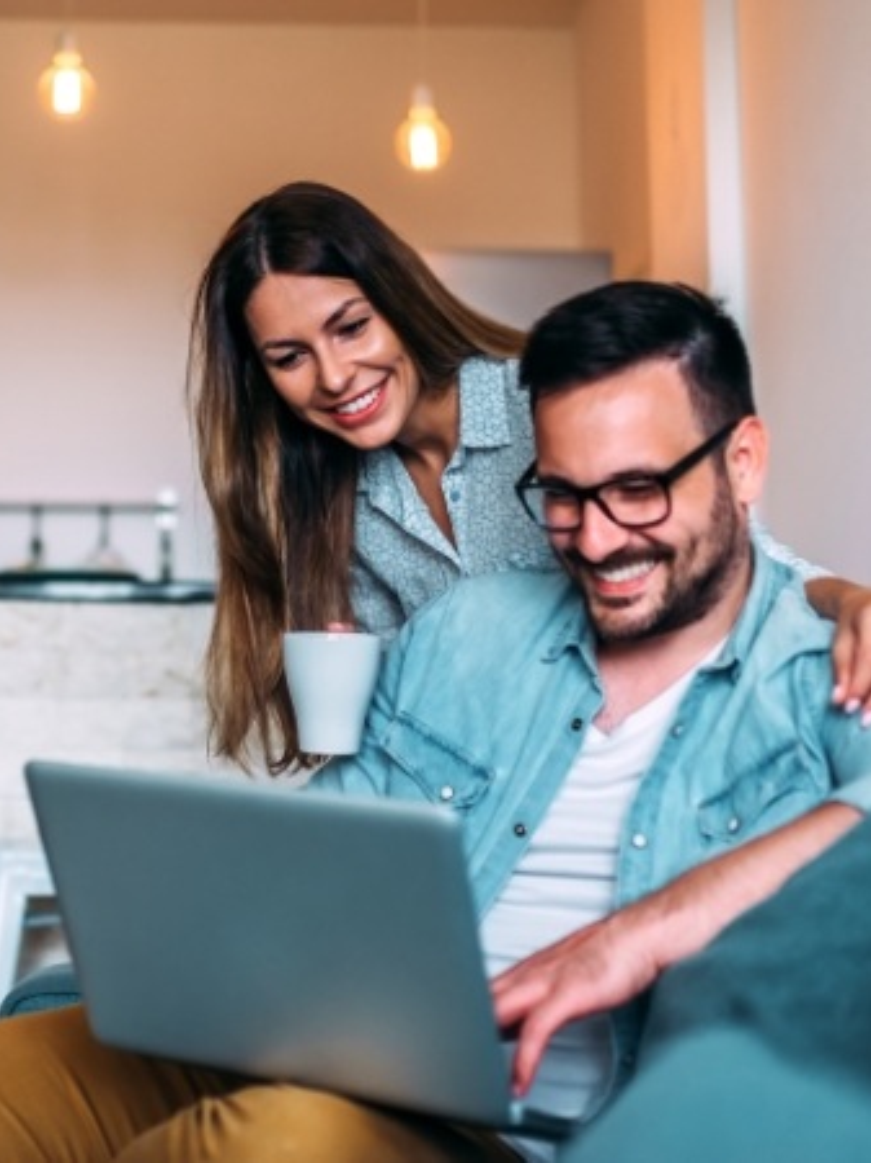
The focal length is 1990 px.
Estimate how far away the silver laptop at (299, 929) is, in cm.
110.9
